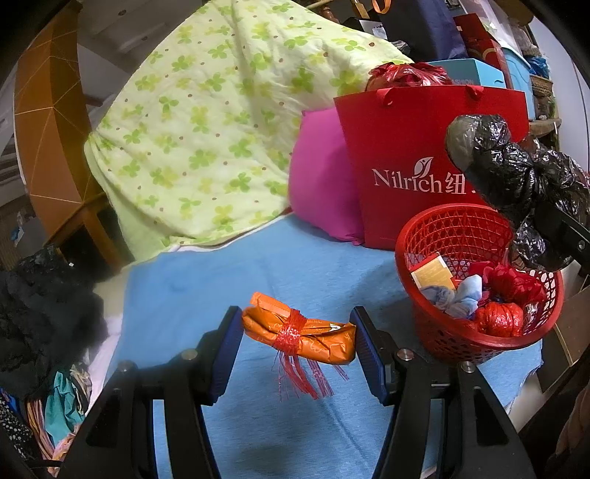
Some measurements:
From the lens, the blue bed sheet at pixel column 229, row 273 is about 60 cm away.
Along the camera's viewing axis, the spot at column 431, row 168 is 28 cm out.
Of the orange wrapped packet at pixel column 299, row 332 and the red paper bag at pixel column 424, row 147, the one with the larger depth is the red paper bag.
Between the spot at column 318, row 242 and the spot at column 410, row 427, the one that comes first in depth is the spot at column 410, row 427.
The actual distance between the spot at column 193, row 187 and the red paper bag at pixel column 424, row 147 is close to 92 cm.
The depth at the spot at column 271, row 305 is 13 cm.
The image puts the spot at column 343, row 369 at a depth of 28 cm.
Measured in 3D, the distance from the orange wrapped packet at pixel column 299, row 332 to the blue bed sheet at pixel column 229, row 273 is 52 cm.
